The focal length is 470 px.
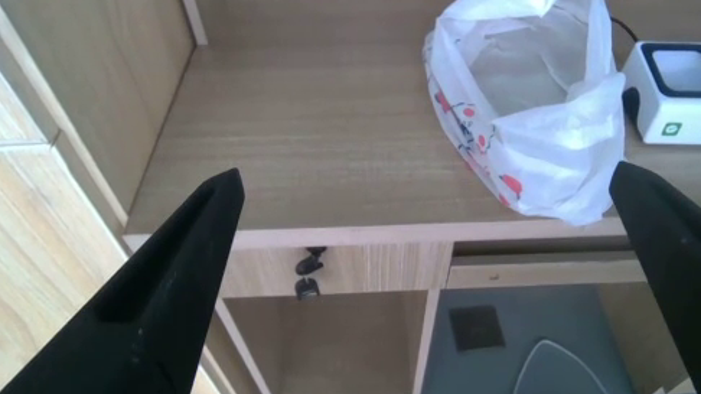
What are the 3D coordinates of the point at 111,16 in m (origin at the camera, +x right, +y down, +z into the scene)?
(-0.209, -0.158, 0.430)

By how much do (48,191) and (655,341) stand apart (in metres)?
1.002

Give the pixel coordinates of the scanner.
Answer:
[682,90]

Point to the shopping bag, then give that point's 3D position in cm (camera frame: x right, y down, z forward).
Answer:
[532, 78], at (22.5, -14.4, 56.8)

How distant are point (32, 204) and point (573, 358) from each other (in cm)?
102.6

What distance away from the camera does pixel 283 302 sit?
3.029 feet

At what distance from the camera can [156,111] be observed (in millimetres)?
513

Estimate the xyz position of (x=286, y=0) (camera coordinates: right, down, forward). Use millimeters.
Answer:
(-92, -284, 697)

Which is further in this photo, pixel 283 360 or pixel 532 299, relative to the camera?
pixel 532 299

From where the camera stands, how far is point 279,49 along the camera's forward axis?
24.29 inches

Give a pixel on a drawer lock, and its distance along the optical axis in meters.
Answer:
(305,269), 0.471 meters

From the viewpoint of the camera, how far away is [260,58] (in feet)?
1.988

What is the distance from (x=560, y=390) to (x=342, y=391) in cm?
47.2

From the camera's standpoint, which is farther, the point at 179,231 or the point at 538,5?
the point at 538,5

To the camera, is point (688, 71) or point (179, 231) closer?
point (179, 231)

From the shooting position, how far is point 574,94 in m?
0.349

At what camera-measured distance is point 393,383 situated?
0.876 meters

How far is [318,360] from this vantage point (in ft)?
2.968

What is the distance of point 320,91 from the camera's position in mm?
562

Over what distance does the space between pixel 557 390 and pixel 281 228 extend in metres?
0.824
